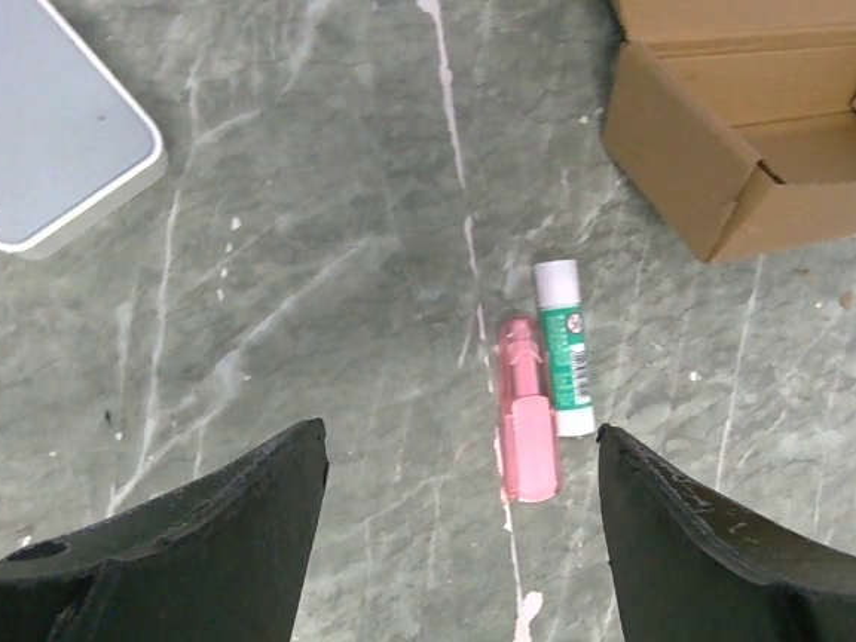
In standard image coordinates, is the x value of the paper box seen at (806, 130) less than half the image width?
no
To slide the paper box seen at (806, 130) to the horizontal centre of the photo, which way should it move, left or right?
left
